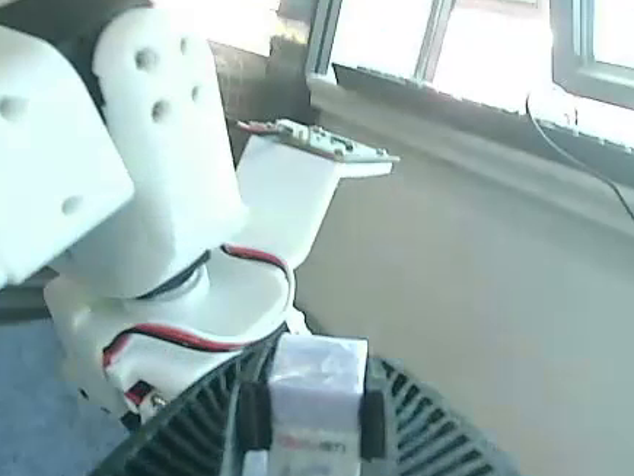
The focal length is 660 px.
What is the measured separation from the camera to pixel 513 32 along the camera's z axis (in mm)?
1068

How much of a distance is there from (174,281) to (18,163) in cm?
6.1

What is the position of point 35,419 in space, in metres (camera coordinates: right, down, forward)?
(-0.217, 0.141, 0.522)

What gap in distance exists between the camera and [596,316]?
0.481 metres

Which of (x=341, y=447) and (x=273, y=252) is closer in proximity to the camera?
(x=341, y=447)

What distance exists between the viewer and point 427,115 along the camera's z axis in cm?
55.3

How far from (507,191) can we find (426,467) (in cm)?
46.4

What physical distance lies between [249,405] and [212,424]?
10 mm

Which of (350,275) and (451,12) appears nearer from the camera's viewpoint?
(350,275)

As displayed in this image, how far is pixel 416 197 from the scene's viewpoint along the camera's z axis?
616 millimetres

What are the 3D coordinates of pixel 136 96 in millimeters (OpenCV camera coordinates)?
(-34, -27, 128)

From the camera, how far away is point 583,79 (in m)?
0.856

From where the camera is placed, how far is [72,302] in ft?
0.597

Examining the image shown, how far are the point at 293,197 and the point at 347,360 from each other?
0.285 feet

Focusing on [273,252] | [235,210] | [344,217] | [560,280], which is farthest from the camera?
[344,217]

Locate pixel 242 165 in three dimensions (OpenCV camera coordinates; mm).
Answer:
(-23, -23, 210)

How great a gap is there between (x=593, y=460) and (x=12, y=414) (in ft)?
1.474

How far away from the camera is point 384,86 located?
23.07 inches

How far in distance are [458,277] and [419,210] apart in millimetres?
75

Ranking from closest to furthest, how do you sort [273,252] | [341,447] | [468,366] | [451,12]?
[341,447]
[273,252]
[468,366]
[451,12]

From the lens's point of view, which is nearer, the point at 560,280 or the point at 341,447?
the point at 341,447

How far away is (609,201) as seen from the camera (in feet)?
1.405

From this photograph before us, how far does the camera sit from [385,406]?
0.108m
